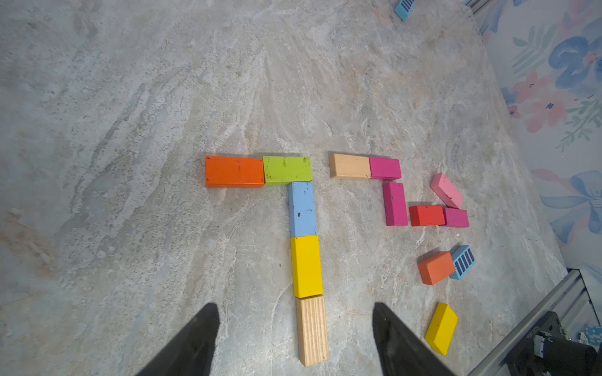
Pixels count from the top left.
The arm's lateral step to align the jaws with the striped blue block near x=462, y=257 is 27.2 centimeters to the right.
The approach depth from the fingertips to the striped blue block near x=462, y=257 is about 19.8 centimeters.
To face the orange block near x=229, y=171 head-on, the hand should translate 7.1 centimeters to the left and 0.5 centimeters up.
The side-to-side move that centers the gripper on the pink block near x=442, y=185 is 24.7 centimeters to the right.
Depth-wise, along the approach, the pink block near x=442, y=185 lies in front of the fingers by 25.9 centimeters.
The forward offset of the orange block near x=229, y=171 from the gripper's fingertips along the tool axis is 14.6 centimeters.
